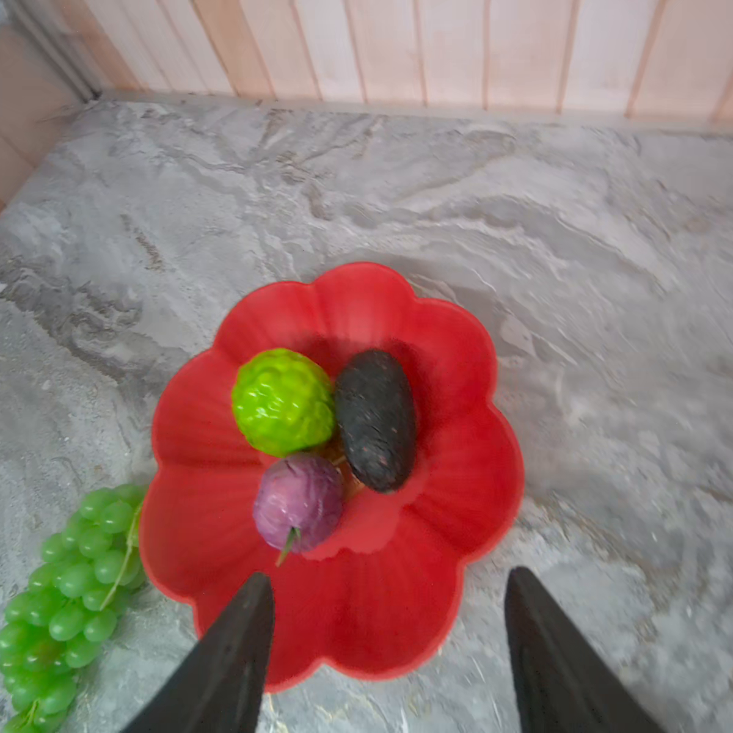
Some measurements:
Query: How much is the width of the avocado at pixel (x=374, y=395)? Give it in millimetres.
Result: 49 mm.
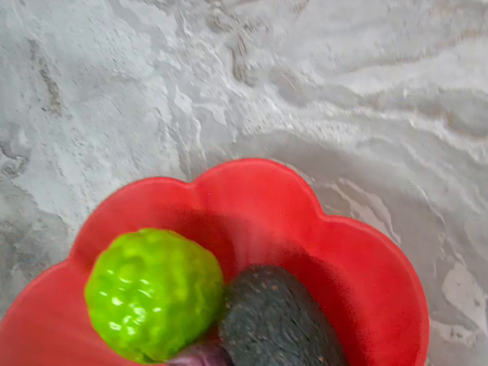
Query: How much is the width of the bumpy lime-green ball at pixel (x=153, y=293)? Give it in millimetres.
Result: 68 mm.
